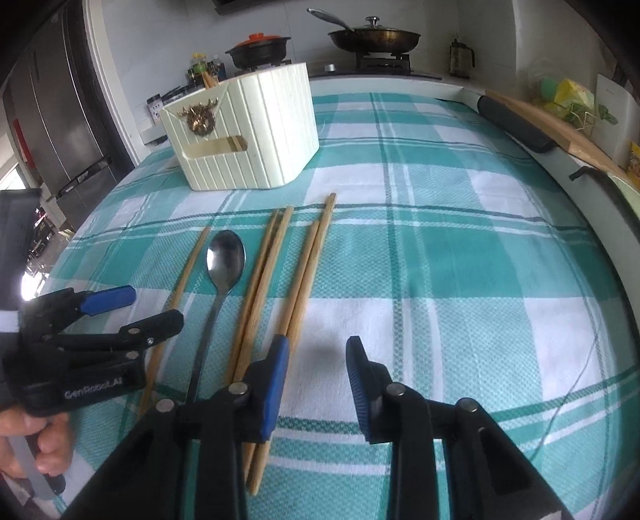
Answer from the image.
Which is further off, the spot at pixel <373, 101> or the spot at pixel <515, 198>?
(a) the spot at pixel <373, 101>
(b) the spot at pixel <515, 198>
(a) the spot at pixel <373, 101>
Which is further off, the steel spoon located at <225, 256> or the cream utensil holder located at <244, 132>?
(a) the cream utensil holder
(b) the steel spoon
(a) the cream utensil holder
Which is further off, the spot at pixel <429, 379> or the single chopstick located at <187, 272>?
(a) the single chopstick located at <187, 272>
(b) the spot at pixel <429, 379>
(a) the single chopstick located at <187, 272>
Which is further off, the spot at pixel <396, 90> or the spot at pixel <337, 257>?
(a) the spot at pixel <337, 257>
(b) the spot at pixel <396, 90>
(b) the spot at pixel <396, 90>
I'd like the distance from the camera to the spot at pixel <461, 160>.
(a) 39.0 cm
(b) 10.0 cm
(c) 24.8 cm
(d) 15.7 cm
(c) 24.8 cm
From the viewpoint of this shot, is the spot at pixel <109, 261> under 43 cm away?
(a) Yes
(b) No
(a) Yes
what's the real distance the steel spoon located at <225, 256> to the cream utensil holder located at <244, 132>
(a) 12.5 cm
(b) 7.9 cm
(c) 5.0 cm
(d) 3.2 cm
(a) 12.5 cm
